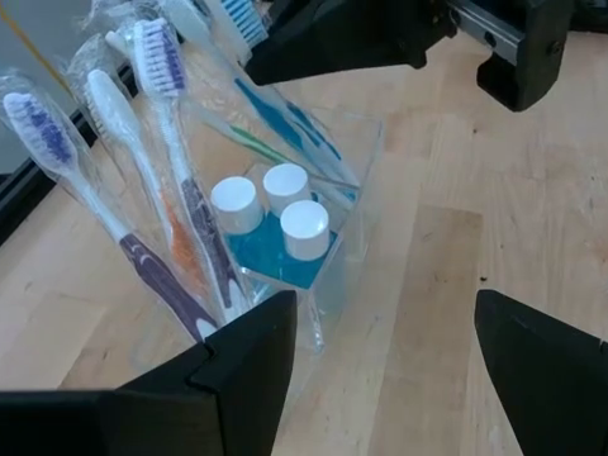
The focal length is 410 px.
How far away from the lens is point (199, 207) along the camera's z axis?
18.5 centimetres

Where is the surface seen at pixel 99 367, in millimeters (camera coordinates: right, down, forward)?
(-124, 86, 262)

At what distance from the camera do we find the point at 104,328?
278 mm

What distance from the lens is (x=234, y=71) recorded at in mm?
195

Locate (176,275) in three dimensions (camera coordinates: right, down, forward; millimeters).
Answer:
(-57, 22, 193)

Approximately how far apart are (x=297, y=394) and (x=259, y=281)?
0.271 ft

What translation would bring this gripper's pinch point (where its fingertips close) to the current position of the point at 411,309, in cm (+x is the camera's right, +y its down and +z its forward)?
(4.7, 3.2, 15.0)

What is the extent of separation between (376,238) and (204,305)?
0.464 feet

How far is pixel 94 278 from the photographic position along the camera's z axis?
11.89 inches

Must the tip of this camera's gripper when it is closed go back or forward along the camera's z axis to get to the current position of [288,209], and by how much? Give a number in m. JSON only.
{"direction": "forward", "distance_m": 0.087}

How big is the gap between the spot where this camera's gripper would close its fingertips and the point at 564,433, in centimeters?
5.1

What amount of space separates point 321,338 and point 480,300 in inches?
6.32

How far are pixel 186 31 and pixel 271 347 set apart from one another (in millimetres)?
151

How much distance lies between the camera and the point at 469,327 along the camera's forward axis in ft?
0.805

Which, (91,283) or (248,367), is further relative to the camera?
(91,283)

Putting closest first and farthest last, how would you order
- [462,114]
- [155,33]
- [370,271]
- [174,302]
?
[155,33] < [174,302] < [370,271] < [462,114]

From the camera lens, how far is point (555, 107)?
0.352 metres

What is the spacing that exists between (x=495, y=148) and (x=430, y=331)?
0.578 feet

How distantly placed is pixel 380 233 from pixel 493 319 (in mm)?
205

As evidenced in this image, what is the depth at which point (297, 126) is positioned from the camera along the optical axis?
0.747 ft

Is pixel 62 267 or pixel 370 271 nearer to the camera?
pixel 370 271

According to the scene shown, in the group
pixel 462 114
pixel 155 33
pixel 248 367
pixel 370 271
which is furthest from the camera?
pixel 462 114

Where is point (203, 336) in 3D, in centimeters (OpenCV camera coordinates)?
(-4.7, 5.1, 19.8)

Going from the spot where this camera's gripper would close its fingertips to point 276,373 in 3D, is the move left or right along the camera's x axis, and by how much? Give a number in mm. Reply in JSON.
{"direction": "left", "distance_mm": 27}

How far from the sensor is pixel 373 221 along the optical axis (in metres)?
0.303

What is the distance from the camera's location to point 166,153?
0.592 ft

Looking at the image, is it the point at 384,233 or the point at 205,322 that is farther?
the point at 384,233
